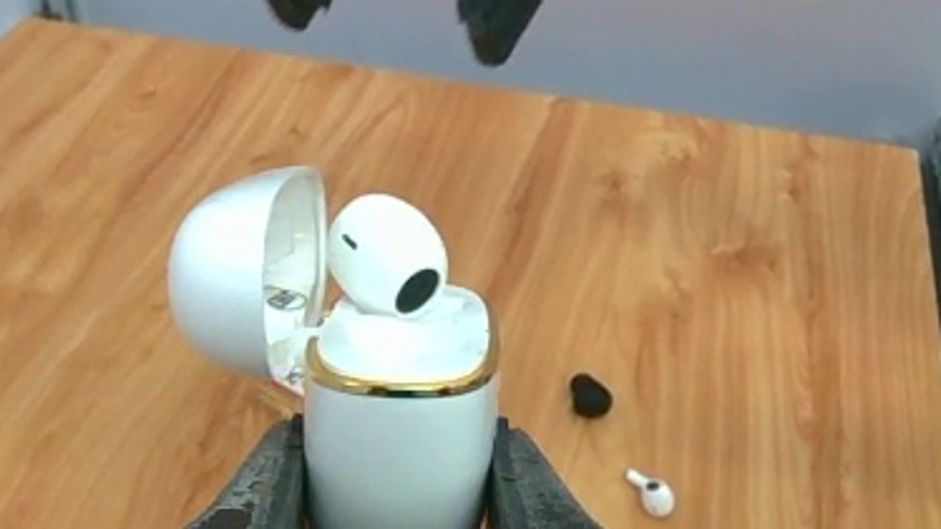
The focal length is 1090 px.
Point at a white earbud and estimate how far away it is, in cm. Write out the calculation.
Pixel: (388, 263)
Edges: (328, 255), (446, 255)
Apparent span = 446 - 328 = 118 px
Physical span ≈ 1.4 cm
Depth = focal length · physical span / apparent span = 1090 · 1.4 / 118 = 12.9 cm
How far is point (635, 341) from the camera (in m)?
0.619
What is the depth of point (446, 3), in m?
0.848
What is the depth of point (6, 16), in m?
0.894
